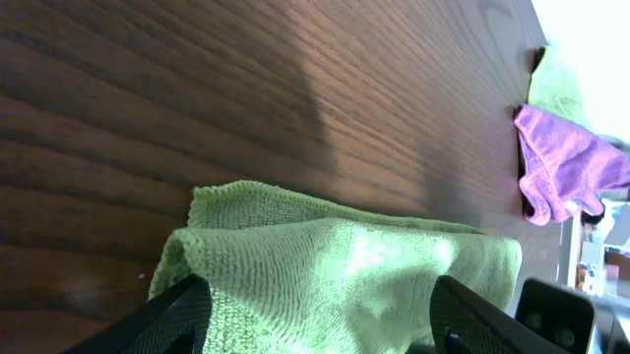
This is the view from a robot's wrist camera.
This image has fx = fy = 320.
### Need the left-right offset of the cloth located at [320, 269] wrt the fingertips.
It comes to 2 millimetres right.

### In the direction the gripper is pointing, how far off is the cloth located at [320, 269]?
25 millimetres forward.

